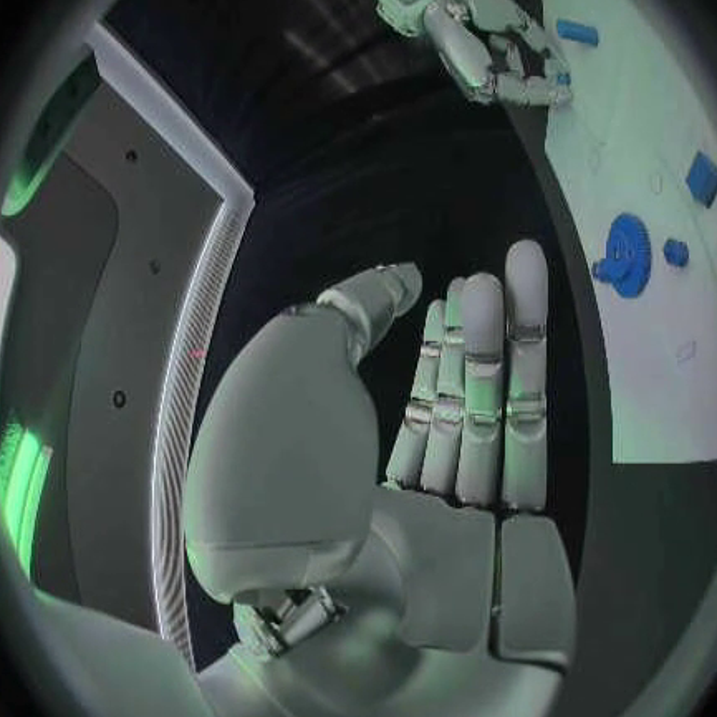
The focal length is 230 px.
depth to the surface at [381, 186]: 0.822 meters
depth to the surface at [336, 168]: 1.017 meters
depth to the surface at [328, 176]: 1.036 meters
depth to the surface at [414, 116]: 0.806 meters
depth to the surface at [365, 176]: 0.887 meters
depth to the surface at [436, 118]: 0.744 meters
